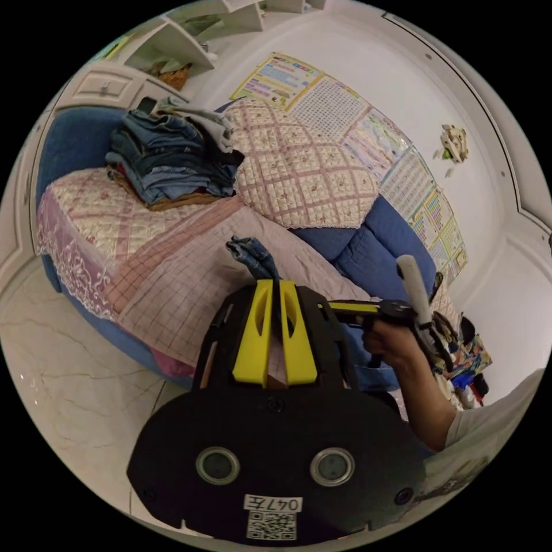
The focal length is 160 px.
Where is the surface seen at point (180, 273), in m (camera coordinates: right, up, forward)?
(-0.349, 0.032, 0.509)

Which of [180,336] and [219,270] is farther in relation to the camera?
[219,270]

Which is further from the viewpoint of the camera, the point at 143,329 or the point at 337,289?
the point at 337,289

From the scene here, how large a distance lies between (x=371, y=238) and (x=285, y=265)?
1430mm

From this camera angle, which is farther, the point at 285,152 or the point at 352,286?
the point at 352,286

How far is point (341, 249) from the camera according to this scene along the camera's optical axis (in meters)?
1.870

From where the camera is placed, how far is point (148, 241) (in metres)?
0.512

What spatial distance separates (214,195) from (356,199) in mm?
1478

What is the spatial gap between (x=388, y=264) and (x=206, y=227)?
2.180m

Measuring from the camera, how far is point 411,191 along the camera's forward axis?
7.016ft

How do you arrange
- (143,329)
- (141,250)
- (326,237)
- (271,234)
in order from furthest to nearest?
(326,237) → (271,234) → (141,250) → (143,329)

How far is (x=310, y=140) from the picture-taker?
4.389 ft

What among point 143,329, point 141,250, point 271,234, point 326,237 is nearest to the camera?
point 143,329

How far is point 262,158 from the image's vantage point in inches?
53.24

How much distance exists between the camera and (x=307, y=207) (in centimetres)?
152.3

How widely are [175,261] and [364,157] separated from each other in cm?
307.2

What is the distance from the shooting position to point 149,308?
0.375m

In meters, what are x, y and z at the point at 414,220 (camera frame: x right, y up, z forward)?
(2.670, 1.228, 2.388)

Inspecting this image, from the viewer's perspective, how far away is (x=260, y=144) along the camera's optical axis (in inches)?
51.46

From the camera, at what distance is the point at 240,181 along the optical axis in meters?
1.397

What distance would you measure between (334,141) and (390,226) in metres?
1.300

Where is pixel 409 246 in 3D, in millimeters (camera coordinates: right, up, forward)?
(1941, 543, 1920)

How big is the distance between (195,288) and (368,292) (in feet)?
6.905
